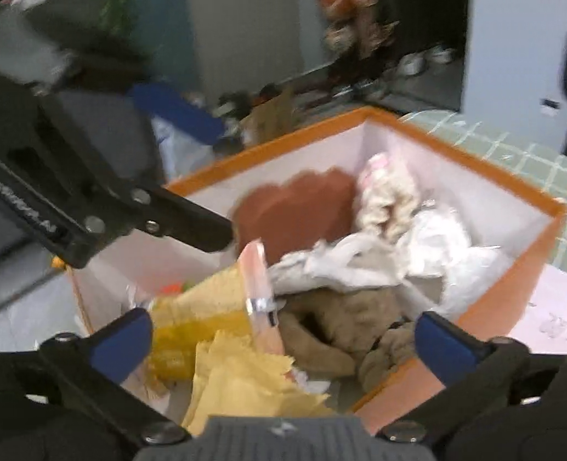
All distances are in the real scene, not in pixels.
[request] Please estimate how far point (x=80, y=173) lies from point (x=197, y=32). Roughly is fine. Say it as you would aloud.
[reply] two hundred six centimetres
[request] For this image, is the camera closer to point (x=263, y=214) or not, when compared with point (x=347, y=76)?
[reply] yes
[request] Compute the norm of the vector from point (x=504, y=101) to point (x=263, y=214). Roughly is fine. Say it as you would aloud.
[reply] one hundred eighty-one centimetres
